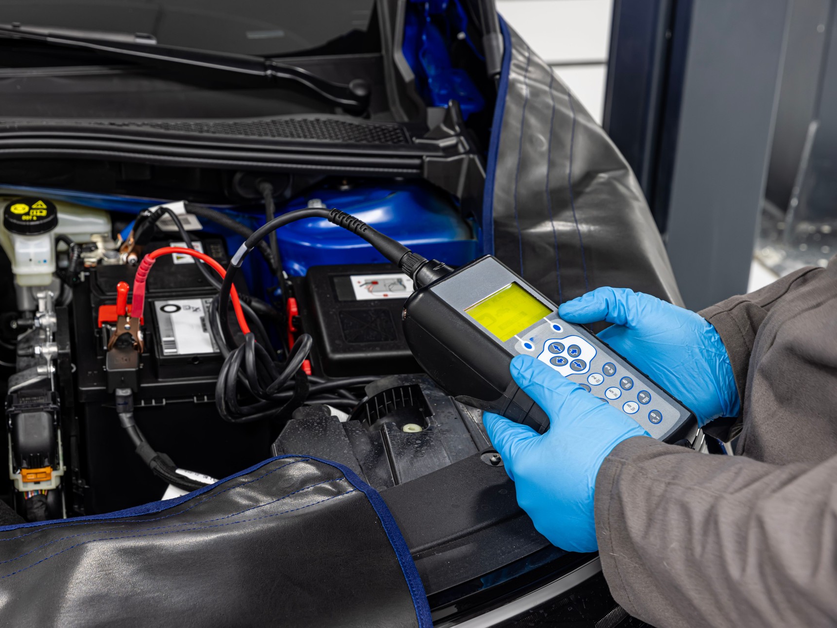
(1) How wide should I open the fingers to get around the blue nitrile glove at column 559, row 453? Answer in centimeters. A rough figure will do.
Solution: 11 centimeters
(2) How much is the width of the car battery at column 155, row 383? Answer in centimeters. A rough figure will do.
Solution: 18 centimeters
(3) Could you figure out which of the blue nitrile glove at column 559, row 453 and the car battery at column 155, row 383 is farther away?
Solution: the car battery
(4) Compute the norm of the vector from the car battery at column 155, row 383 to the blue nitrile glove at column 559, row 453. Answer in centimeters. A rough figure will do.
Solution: 39 centimeters
